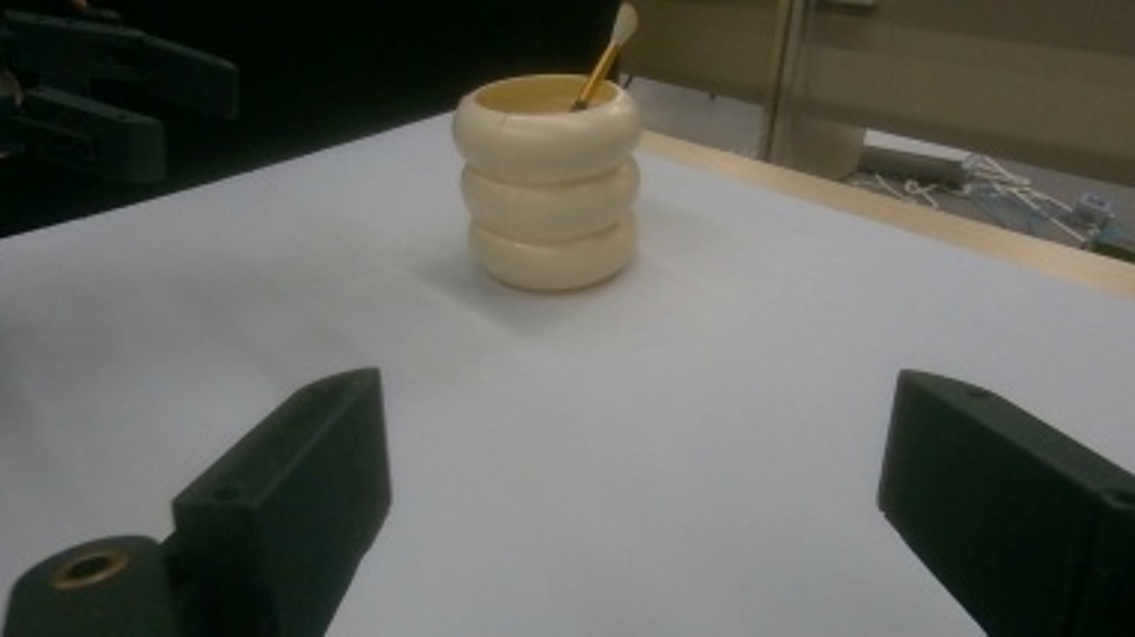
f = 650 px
How broad is the cup seen at column 549, row 183?
[A] 22 cm
[B] 9 cm
[C] 33 cm
[D] 14 cm
[B]
I want to know how far the cup seen at column 549, row 183 is from the camera.
[A] 23 cm
[B] 33 cm
[C] 16 cm
[D] 11 cm
[B]
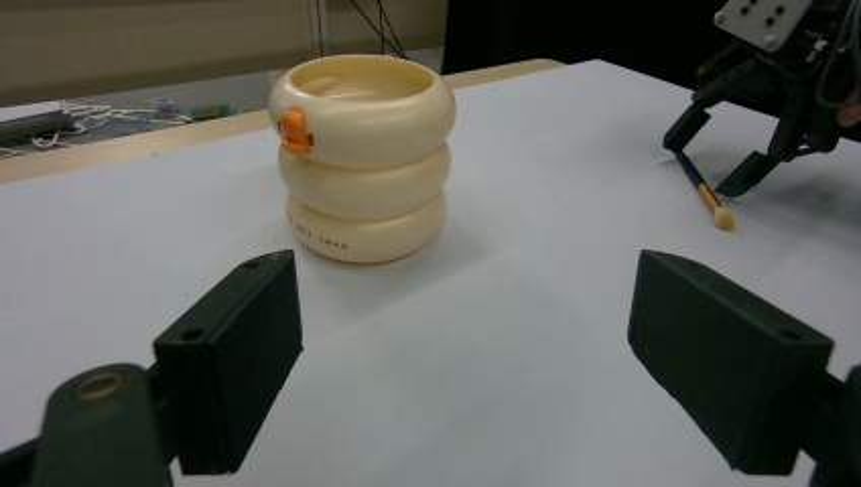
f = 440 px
How broad is the cream ringed cup seen at column 360, row 155?
[A] 9 cm
[B] 7 cm
[A]
I want to know how far the brush seen at column 703, row 193 is from the camera.
[A] 21 cm
[B] 35 cm
[B]
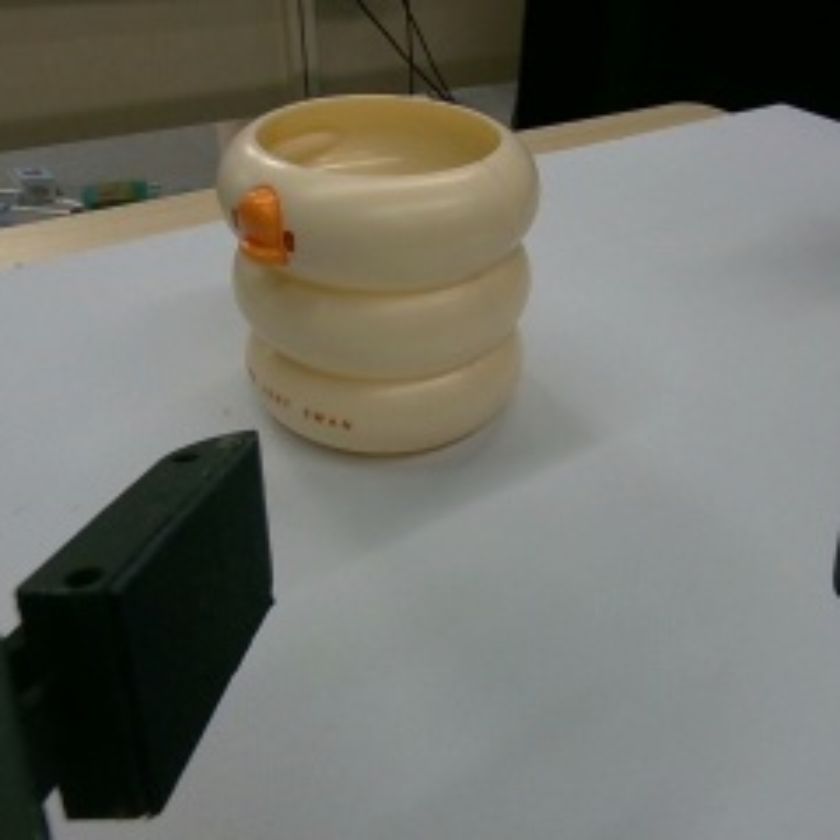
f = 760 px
How broad is the cream ringed pot seen at column 383, row 278?
[A] 9 cm
[B] 19 cm
[A]
I want to know how far the cream ringed pot seen at column 383, row 278 is from the camera.
[A] 11 cm
[B] 22 cm
[C] 46 cm
[B]
